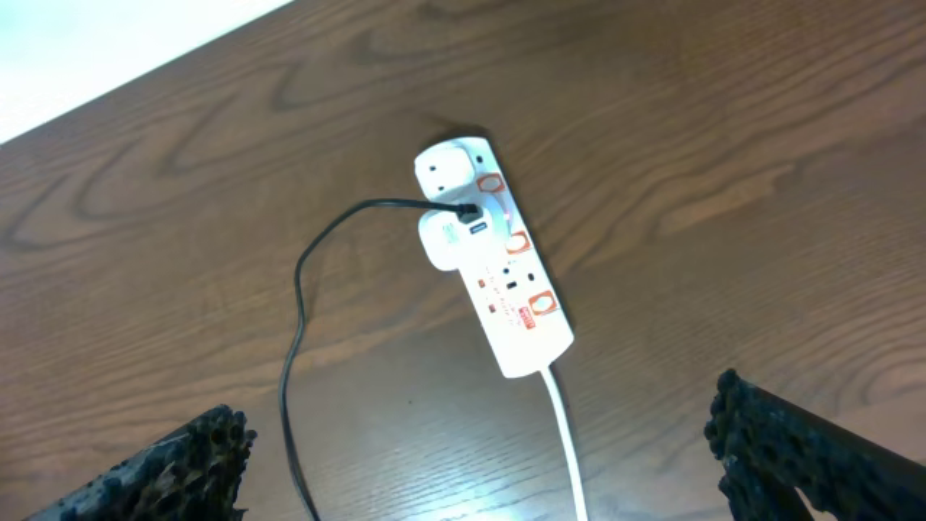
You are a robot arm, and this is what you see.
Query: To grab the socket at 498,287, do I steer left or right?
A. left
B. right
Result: B
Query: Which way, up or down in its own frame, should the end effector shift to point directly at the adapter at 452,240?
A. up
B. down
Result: B
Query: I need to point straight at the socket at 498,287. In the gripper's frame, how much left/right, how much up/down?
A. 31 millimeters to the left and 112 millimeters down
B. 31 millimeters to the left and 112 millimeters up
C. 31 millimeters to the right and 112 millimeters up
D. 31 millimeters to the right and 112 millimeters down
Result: D
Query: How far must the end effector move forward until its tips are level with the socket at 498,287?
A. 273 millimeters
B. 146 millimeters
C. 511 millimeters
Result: A
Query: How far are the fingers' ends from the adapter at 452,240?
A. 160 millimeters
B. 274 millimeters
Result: B
